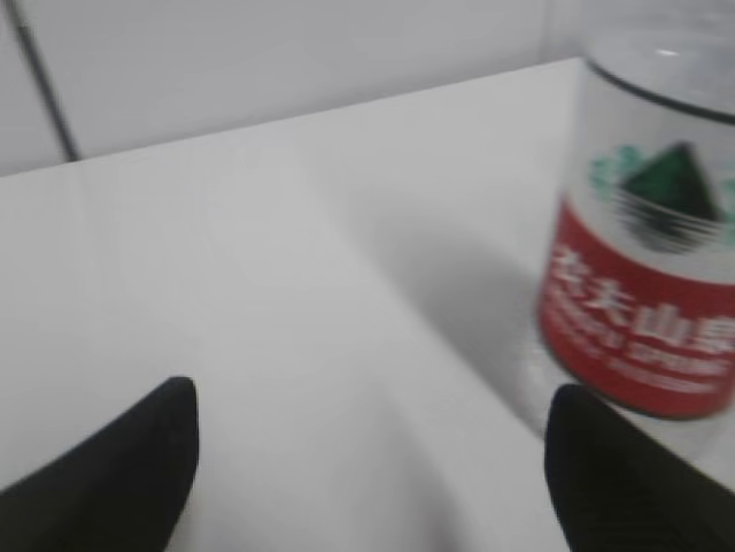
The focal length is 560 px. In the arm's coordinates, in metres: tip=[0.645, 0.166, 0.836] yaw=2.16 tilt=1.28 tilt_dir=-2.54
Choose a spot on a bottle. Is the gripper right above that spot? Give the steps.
Bottle: at (655, 265)
Where the gripper would land: (378, 547)
Gap right in the image ≈ 0.063 m
Gap up in the image ≈ 0.026 m
Image right, in the arm's axes = (cos(yaw), sin(yaw)) = (cos(2.16), sin(2.16)) = (-0.556, 0.831)
Image up, in the arm's axes = (-sin(yaw), cos(yaw)) = (-0.831, -0.556)
Move = gap right × image right + gap up × image up = 0.063 × (-0.556, 0.831) + 0.026 × (-0.831, -0.556) = (-0.057, 0.038) m
New position = tip + move = (0.645, 0.166) + (-0.057, 0.038) = (0.588, 0.204) m
Length of the move = √((-0.057)² + 0.038²) = 0.069 m
Lined up (within 0.02 m)? 0.069 ≥ 0.02, so no
